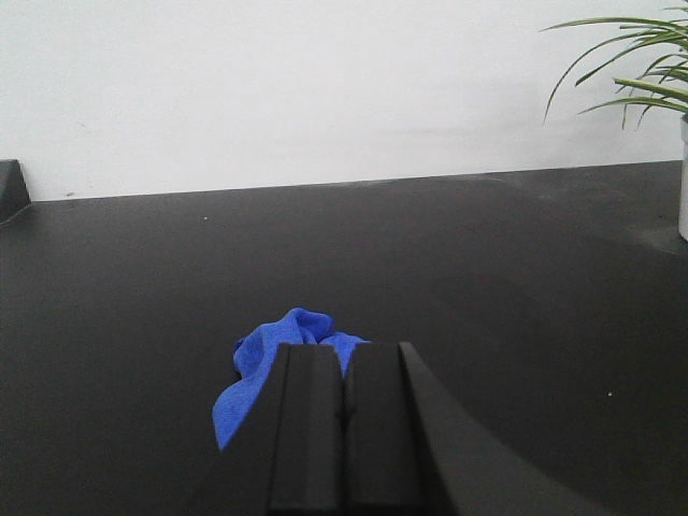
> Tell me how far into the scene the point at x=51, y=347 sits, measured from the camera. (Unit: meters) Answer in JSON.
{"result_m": 0.460}
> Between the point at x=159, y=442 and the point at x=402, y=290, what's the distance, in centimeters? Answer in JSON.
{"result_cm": 26.2}
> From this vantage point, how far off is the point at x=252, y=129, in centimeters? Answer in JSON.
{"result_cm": 80.3}
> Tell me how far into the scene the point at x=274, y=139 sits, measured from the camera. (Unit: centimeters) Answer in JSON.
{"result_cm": 81.2}
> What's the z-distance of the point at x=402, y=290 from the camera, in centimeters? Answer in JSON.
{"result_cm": 52.4}
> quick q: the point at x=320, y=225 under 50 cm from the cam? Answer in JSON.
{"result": false}
